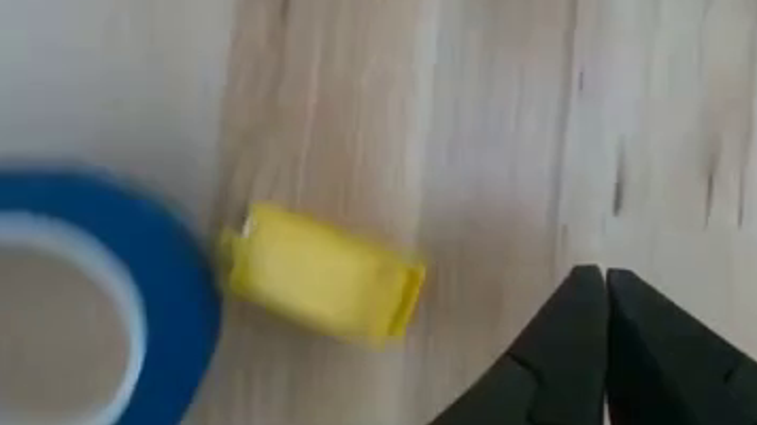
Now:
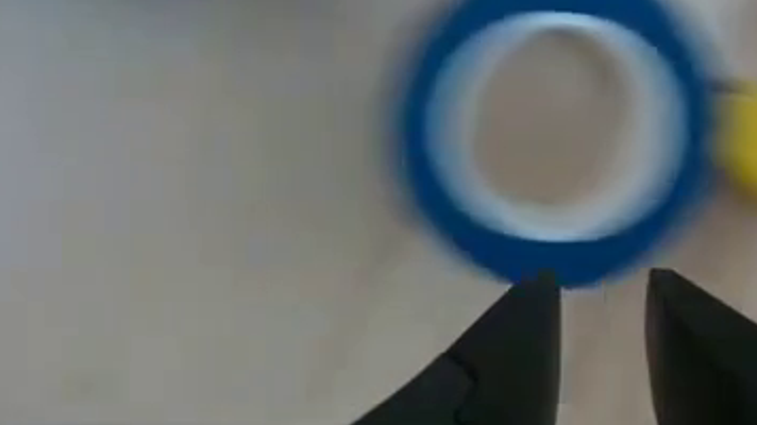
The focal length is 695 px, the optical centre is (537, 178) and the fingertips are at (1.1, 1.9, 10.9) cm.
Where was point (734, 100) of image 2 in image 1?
[235, 239]
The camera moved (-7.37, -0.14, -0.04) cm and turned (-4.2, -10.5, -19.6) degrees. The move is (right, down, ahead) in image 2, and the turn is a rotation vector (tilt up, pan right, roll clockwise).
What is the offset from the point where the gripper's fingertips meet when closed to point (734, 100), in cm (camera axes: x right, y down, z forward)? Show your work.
In image 1: (235, 239)
Lens distortion: small
Without the rotation = (235, 239) rotated by (4.2, 10.5, 19.6) degrees = (380, 109)
Shift in x = 380 − 734 = -354 px
Pixels from centre = 380 − 537 = -157 px
Depth = (focal length × move right − pixels from centre × move ahead) / shift = (695 × (-7.37) − (-157) × (-0.04)) / (-354) = (-5122.15 − 6.28) / (-354) = -5128.43 / (-354) = 14.5 cm
Right of the camera = (x − centre x) × depth / focal length = (734 − 537) × 14.5 / 695 = 4.1 cm
Down from the camera = (y − centre y) × depth / focal length = (100 − 178) × 14.5 / 695 = -1.6 cm
From the fingertips = (right, down, depth) − fingertips = (4.1, -1.6, 14.5) − (1.1, 1.9, 10.9) = (3.0, -3.5, 3.6) cm
Between the fingers? no
